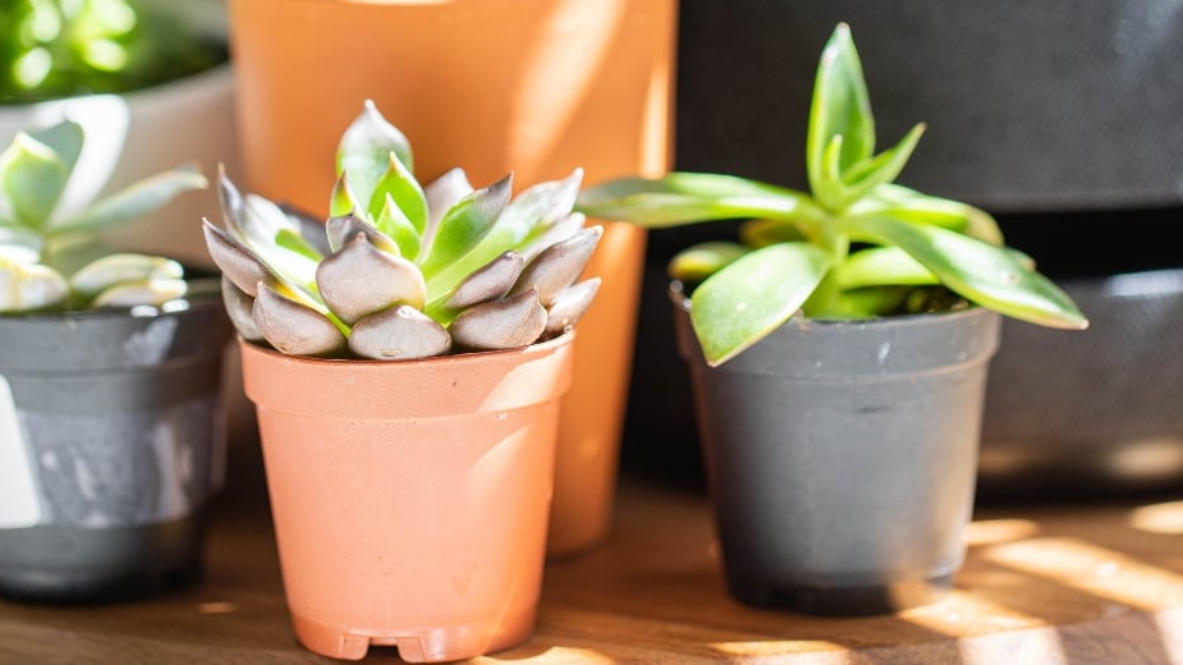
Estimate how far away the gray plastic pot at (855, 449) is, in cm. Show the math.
Endpoints: (835, 322), (835, 615)
Physical span ≈ 5.0 cm
Span in pixels = 615 - 322 = 293 px
Focal length ≈ 3730 px
Distance from the camera = focal length · physical span / span in pixels = 3730 · 5.0 / 293 = 63.7 cm
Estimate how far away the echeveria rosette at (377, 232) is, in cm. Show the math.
Endpoints: (201, 225), (600, 227)
Physical span ≈ 6.6 cm
Span in pixels = √((600 - 201)² + (227 - 225)²) = 399 px
Distance from the camera = focal length · physical span / span in pixels = 3730 · 6.6 / 399 = 61.7 cm
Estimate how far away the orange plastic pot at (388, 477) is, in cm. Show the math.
Endpoints: (242, 375), (571, 375)
Physical span ≈ 5.5 cm
Span in pixels = 571 - 242 = 329 px
Distance from the camera = focal length · physical span / span in pixels = 3730 · 5.5 / 329 = 62.4 cm
